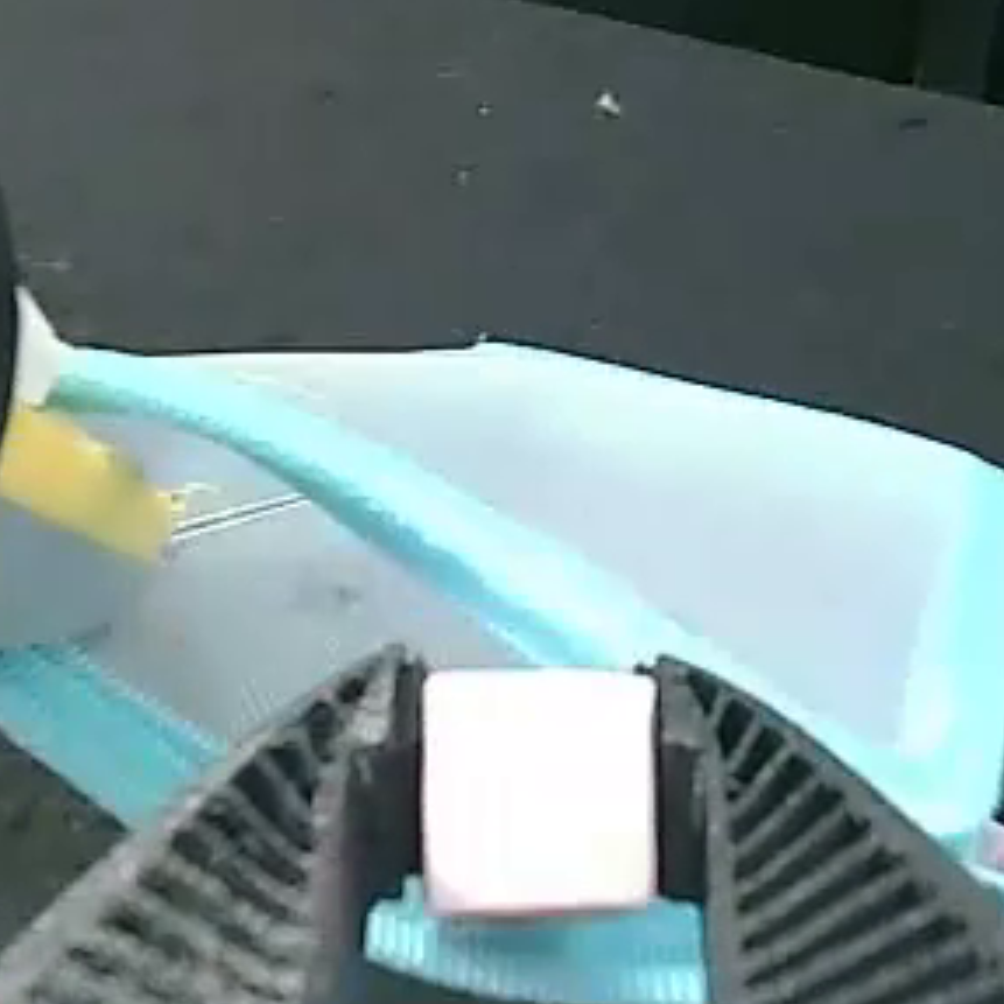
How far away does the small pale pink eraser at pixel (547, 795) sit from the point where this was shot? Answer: 12.5 centimetres
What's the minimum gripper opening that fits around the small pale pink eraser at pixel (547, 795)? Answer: 1.8 centimetres
